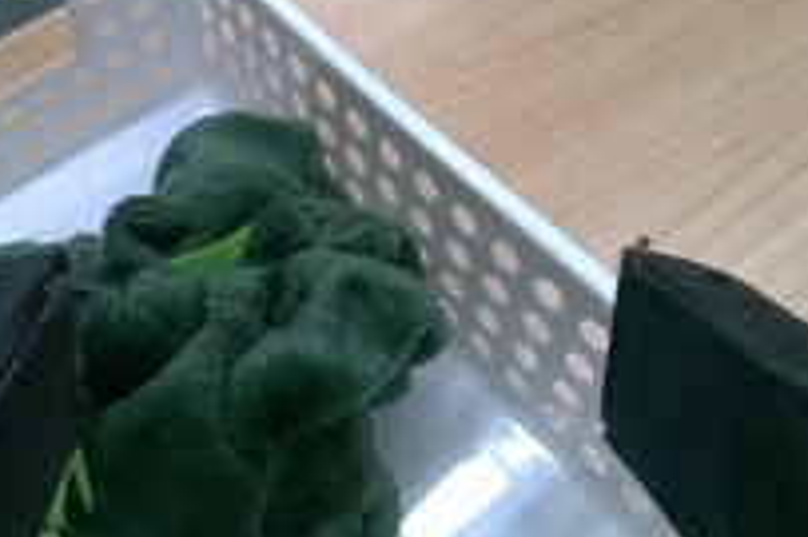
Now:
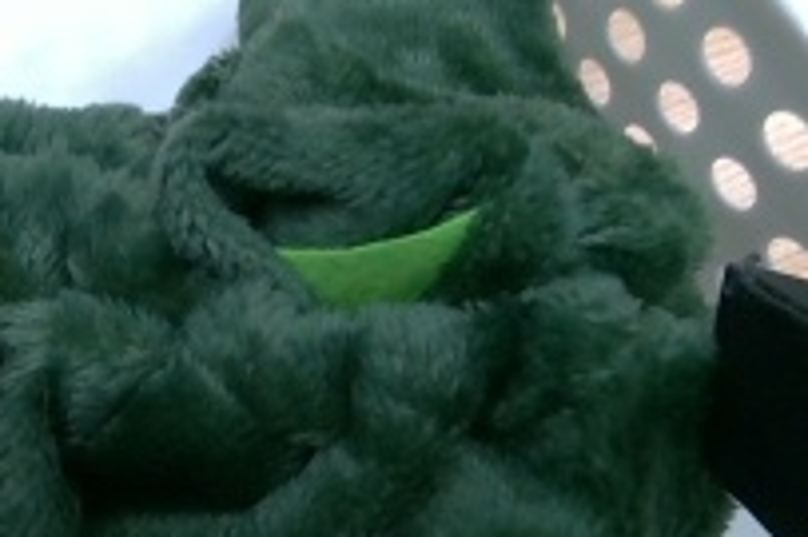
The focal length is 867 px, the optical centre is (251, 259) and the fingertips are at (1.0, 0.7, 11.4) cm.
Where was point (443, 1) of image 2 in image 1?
[256, 160]
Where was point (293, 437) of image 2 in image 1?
[181, 324]
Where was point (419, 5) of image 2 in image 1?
[244, 164]
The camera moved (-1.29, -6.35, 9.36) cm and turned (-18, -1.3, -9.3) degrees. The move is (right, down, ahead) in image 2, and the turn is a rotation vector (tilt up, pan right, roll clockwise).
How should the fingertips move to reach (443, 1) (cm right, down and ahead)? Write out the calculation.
In image 1: (256, 160)
Lens distortion: small
With the camera's turn undone = (256, 160) rotated by (18, 1.3, 9.3) degrees = (318, -131)
Parallax in y = -131 - 1 = -132 px
Pixels from centre = -131 - 259 = -390 px
Depth = (focal length × move down - pixels from centre × move ahead) / parallax = (867 × (-6.35) - (-390) × 9.36) / (-132) = (-5505.45 - (-3650.4)) / (-132) = -1855.05 / (-132) = 14.1 cm
Right of the camera = (x - centre x) × depth / focal length = (443 - 251) × 14.1 / 867 = 3.1 cm
Down from the camera = (y - centre y) × depth / focal length = (1 - 259) × 14.1 / 867 = -4.2 cm
Offset = (right, down, depth) - fingertips = (3.1, -4.2, 14.1) - (1.0, 0.7, 11.4) = (2.1, -4.9, 2.7) cm
Between the fingers? no
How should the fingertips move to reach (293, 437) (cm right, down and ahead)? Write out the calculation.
In image 1: (181, 324)
Lens distortion: small
With the camera's turn undone = (181, 324) rotated by (18, 1.3, 9.3) degrees = (212, 38)
Parallax in y = 38 - 437 = -399 px
Pixels from centre = 38 - 259 = -221 px
Depth = (focal length × move down - pixels from centre × move ahead) / parallax = (867 × (-6.35) - (-221) × 9.36) / (-399) = (-5505.45 - (-2068.56)) / (-399) = -3436.89 / (-399) = 8.6 cm
Right of the camera = (x - centre x) × depth / focal length = (293 - 251) × 8.6 / 867 = 0.4 cm
Down from the camera = (y - centre y) × depth / focal length = (437 - 259) × 8.6 / 867 = 1.8 cm
Offset = (right, down, depth) - fingertips = (0.4, 1.8, 8.6) - (1.0, 0.7, 11.4) = (-0.6, 1.1, -2.8) cm
Between the fingers? maybe
